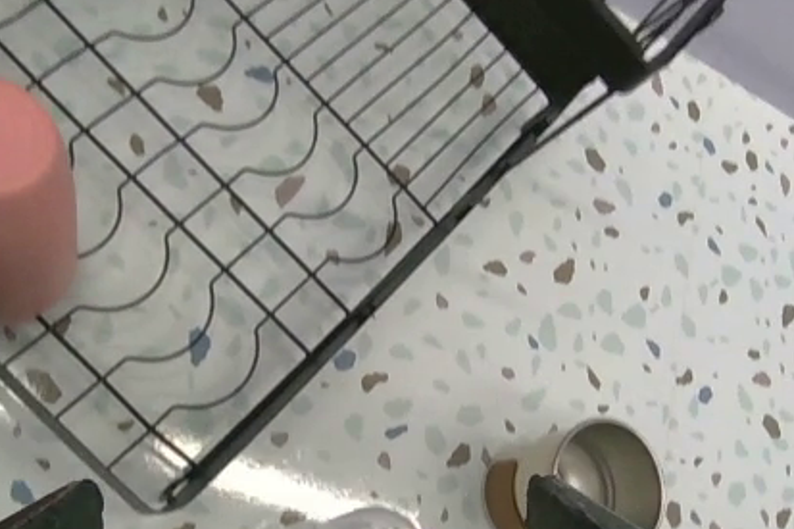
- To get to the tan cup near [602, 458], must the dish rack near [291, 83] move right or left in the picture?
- right
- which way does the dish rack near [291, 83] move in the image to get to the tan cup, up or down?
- down
